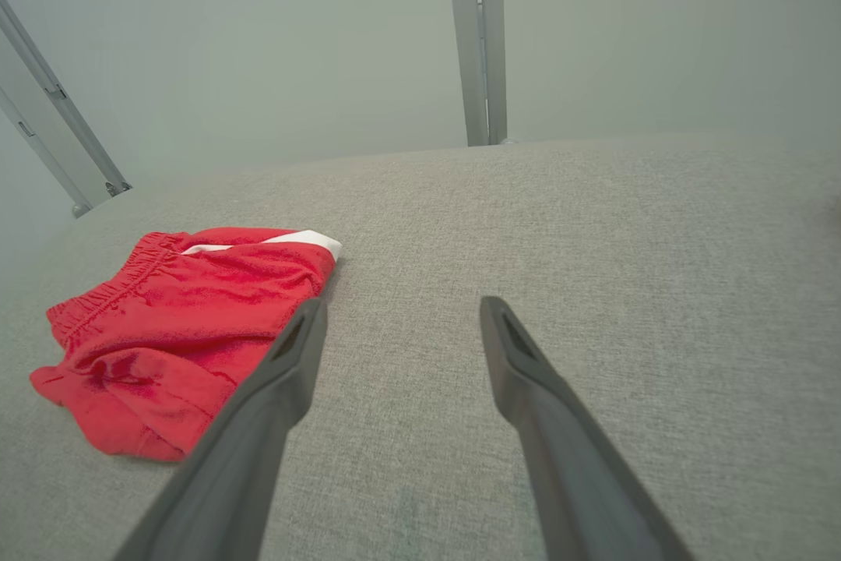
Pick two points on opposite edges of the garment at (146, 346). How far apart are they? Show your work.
True size ~ 15.0 cm
Edge pixels: (81, 428), (243, 228)
Size in pixels = sqrt((243 - 81)**2 + (428 - 228)**2) = 257 px
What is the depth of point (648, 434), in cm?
14.9
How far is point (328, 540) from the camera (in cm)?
15.1
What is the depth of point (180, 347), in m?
0.204
